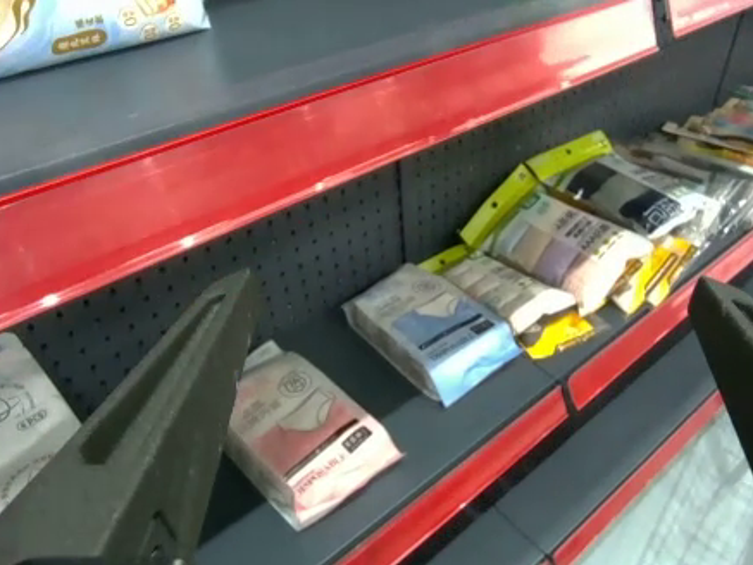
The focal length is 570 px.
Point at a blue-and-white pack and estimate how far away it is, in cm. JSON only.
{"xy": [438, 335], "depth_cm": 67.1}
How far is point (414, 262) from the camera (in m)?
0.861
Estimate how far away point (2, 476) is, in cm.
48.5
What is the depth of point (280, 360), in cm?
67.3
